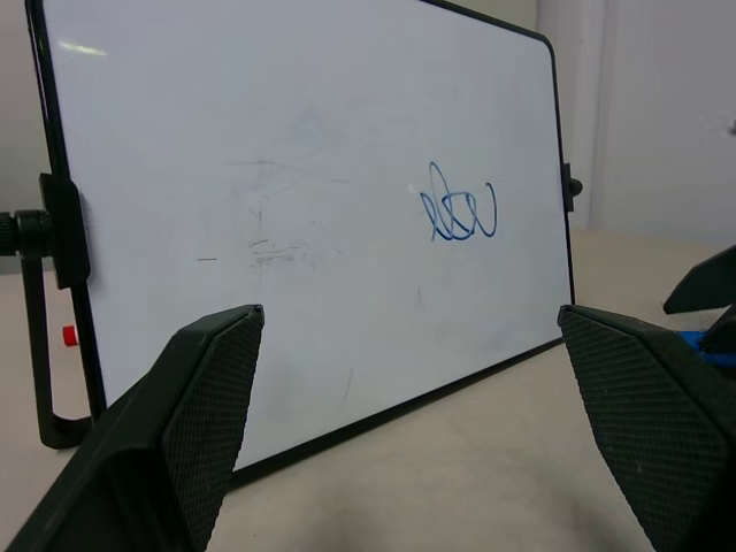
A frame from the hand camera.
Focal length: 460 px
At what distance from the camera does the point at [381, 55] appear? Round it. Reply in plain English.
I'd estimate 0.21 m.
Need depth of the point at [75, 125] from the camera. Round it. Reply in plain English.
0.14 m from the camera.
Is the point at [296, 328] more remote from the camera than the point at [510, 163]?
no
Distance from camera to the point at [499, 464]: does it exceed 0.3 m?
no
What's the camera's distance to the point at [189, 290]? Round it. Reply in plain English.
The camera is 0.16 m from the point at [189, 290].
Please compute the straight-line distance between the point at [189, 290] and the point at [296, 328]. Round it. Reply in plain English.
Around 0.04 m.
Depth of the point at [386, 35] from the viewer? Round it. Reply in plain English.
Approximately 0.22 m.
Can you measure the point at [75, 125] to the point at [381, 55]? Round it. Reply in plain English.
About 0.13 m.
